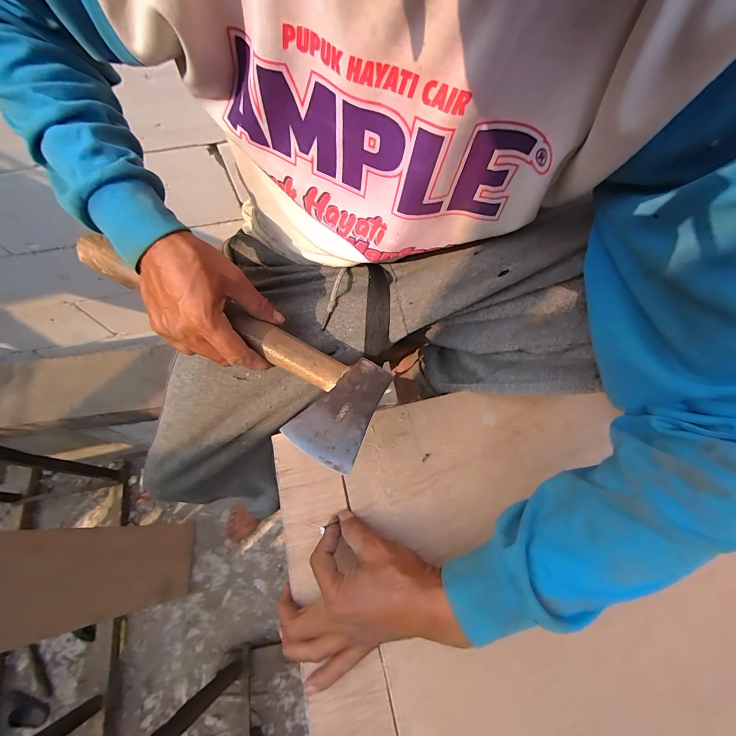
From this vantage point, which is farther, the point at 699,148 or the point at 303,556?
the point at 303,556

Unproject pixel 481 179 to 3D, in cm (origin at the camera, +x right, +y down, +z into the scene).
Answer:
(7.9, -13.2, 23.2)

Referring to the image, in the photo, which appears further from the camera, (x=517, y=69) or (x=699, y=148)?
(x=517, y=69)

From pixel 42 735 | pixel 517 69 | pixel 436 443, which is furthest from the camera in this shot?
pixel 42 735

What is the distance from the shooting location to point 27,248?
0.864m

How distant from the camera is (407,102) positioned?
189 millimetres

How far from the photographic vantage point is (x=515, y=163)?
220 millimetres

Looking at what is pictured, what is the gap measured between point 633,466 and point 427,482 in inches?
7.38

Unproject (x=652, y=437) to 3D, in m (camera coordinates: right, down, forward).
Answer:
(0.191, 0.047, 0.224)

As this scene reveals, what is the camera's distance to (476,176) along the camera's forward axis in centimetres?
22.9

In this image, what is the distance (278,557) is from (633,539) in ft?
7.179

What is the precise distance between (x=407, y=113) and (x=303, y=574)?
376mm

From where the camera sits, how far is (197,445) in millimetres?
422

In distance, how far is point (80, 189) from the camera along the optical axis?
256 mm

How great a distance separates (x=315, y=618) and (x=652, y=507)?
0.855 ft

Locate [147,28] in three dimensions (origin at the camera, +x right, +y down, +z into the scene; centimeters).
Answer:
(-12.8, -19.8, 19.4)

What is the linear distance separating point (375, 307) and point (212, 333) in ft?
0.512

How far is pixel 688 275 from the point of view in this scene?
6.90 inches

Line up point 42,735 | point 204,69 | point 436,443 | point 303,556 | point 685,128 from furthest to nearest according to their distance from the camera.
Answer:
point 42,735 > point 436,443 > point 303,556 > point 204,69 > point 685,128

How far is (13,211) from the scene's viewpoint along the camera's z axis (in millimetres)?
811

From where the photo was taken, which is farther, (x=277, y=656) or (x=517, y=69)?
(x=277, y=656)

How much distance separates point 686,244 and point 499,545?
0.216 metres

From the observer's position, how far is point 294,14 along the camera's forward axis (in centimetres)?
17.5
